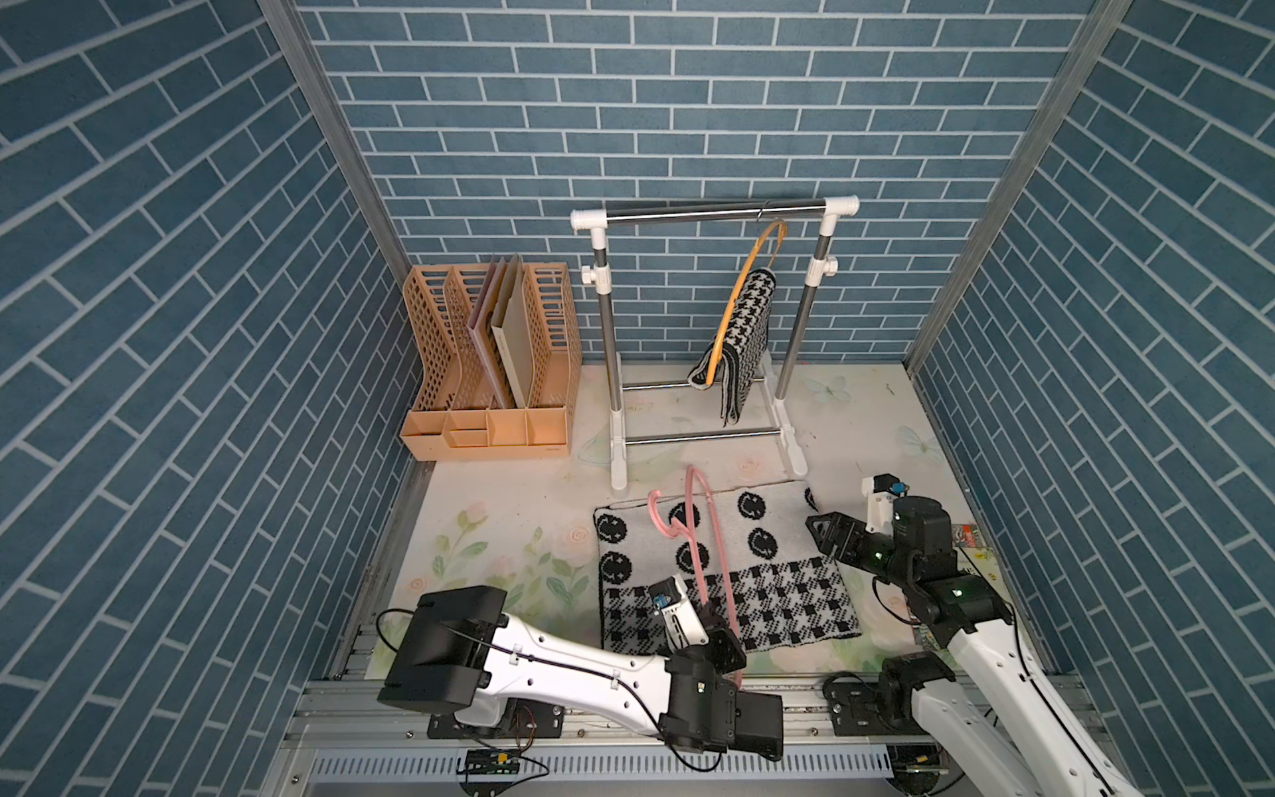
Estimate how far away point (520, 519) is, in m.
0.957
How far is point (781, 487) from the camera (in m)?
0.979
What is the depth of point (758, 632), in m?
0.805
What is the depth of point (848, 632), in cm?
79.7
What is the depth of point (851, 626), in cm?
80.5
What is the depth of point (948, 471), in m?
1.051
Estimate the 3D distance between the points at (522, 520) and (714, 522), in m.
0.373
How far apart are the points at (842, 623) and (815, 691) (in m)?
0.113
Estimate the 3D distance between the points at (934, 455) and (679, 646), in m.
0.747
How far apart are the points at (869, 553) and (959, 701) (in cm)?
19.7
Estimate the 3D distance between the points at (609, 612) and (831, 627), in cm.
37.0
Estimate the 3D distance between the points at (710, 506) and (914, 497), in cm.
38.7
